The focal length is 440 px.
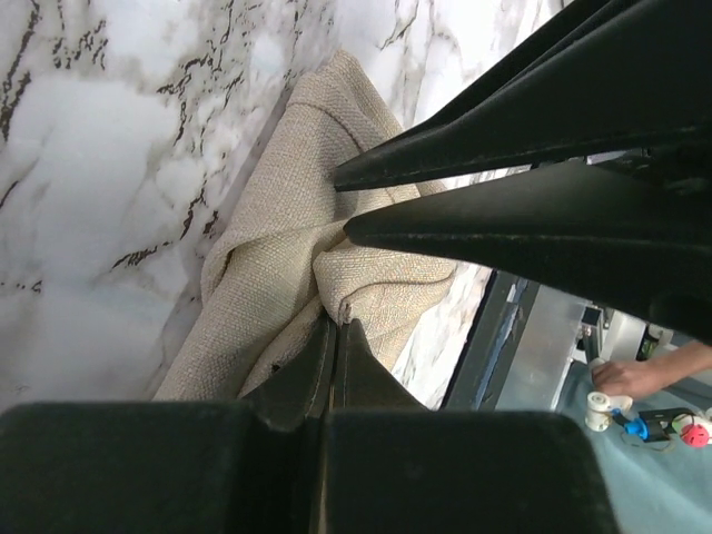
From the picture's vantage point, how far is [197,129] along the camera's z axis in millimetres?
104

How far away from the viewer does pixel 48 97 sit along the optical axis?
0.079 m

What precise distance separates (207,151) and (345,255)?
5.0 cm

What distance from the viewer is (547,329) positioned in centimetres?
53.0

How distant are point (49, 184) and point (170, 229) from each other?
0.027 metres

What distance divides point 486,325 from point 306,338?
233mm

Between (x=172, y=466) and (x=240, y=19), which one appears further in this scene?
(x=240, y=19)

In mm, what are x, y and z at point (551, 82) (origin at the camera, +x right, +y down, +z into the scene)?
(29, -29, 65)

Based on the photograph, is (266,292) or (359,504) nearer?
(359,504)

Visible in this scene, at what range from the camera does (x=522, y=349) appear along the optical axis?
44.6 cm

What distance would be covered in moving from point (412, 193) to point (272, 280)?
6.1 centimetres

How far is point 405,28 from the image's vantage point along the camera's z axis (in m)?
0.160

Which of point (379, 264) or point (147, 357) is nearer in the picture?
point (147, 357)

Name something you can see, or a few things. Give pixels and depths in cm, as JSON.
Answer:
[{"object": "napkin", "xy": [278, 256], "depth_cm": 11.9}]

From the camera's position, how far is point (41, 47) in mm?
77

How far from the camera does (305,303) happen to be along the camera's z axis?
140 millimetres

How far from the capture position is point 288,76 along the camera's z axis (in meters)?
0.122

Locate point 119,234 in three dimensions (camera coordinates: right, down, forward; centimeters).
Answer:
(-5.3, -0.8, 9.6)
